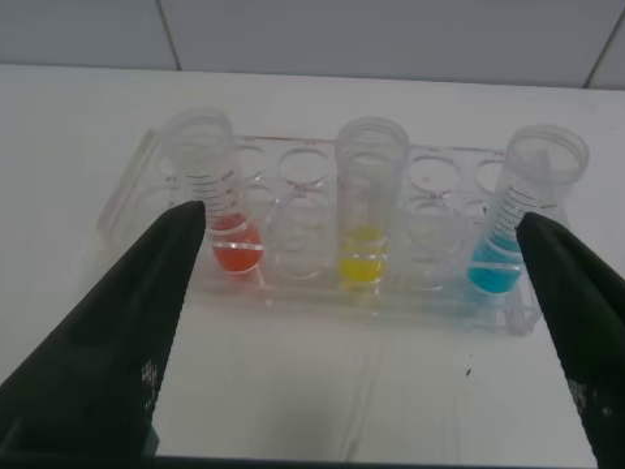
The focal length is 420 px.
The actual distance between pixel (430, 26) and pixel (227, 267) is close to 28 cm.
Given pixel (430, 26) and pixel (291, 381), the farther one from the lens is pixel (430, 26).
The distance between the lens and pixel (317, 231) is 27 cm.
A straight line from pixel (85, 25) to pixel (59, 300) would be 28 cm long.
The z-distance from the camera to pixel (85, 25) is 40 cm.
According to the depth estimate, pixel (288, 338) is 25 cm from the camera.
